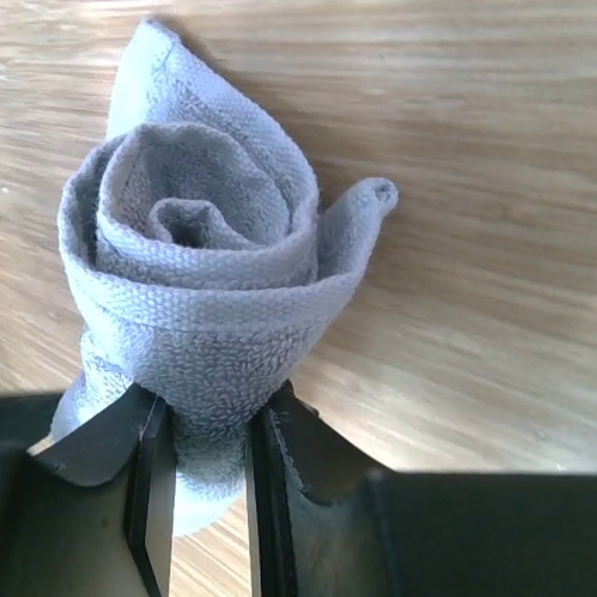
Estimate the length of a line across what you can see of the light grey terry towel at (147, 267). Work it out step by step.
Physical size ≈ 5.6 cm
Endpoints: (57, 216), (302, 356)
Apparent size = √((302 - 57)² + (356 - 216)²) = 282 px
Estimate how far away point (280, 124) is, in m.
0.13
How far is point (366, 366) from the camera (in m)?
0.15
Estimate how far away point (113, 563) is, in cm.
5.9
